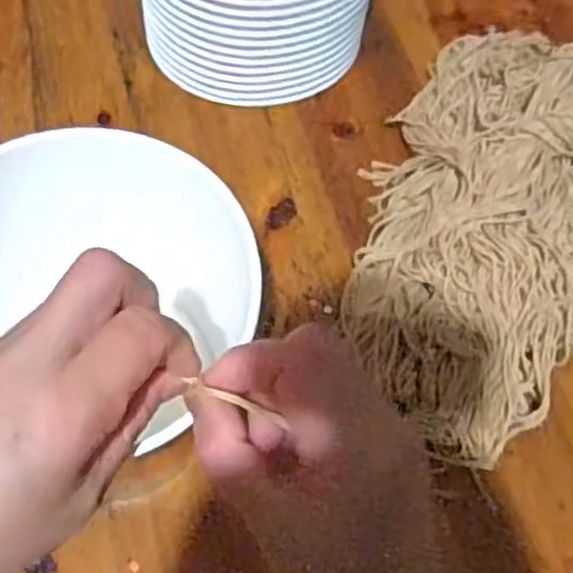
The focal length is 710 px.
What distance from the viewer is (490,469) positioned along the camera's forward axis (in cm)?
40.4

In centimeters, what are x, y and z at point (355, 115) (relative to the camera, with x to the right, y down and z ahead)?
(4.6, -12.1, 52.8)

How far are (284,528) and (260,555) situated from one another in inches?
0.73

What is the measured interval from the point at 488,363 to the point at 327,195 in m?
0.15

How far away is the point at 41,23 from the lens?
547 mm

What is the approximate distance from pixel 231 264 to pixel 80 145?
3.41 inches

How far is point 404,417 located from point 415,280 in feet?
0.26

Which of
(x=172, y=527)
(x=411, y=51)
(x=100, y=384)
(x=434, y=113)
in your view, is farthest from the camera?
(x=411, y=51)

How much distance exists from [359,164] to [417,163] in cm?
4.0

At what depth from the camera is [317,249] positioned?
470 millimetres

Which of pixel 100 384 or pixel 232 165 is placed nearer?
pixel 100 384

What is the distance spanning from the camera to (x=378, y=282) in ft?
1.40

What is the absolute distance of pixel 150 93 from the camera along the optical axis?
521 mm

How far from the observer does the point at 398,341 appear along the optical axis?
0.41 meters

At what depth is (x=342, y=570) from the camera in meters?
0.36

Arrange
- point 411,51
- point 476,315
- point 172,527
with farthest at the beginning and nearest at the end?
point 411,51 > point 476,315 > point 172,527

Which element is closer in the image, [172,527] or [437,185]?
[172,527]

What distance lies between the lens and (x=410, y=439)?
39.6cm

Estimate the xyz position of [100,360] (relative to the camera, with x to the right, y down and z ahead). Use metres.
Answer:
(-0.059, 0.023, 0.218)

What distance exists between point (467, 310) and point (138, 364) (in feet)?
0.82

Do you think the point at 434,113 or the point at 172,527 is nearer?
the point at 172,527

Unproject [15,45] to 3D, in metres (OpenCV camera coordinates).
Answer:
(-0.211, -0.188, 0.535)

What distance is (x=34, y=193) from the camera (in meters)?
0.30
